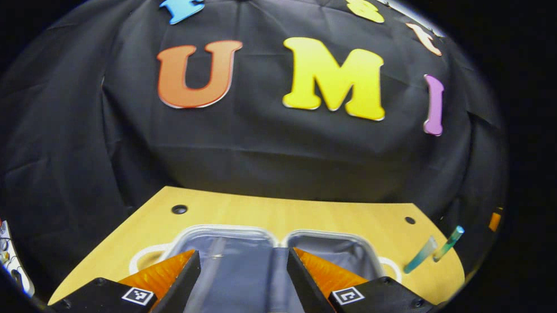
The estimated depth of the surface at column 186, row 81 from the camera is 49.5 cm.
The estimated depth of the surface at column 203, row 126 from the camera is 53.4 cm.
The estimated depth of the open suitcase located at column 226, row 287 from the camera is 19.6 cm.
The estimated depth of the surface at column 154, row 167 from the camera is 56.5 cm.
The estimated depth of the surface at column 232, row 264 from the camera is 24.9 cm.
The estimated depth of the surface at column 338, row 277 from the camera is 8.5 cm.
